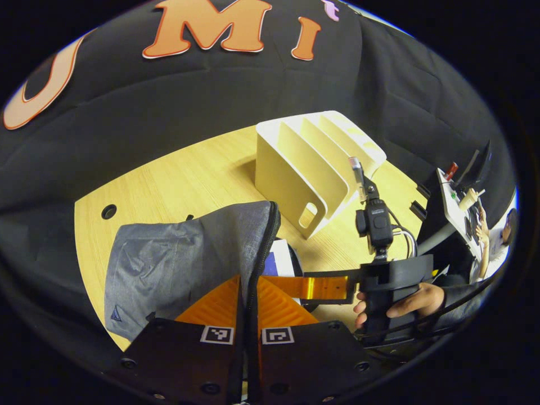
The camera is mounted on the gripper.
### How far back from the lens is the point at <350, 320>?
Depth: 10.8 inches.

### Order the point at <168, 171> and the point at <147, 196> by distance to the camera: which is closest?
The point at <147, 196>.

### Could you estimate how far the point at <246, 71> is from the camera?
Approximately 17.8 inches.

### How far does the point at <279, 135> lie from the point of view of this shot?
I'd say 16.7 inches.

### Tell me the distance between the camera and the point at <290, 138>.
Maybe 15.9 inches.

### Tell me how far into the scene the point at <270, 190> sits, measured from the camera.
The camera is 16.8 inches from the point at <270, 190>.

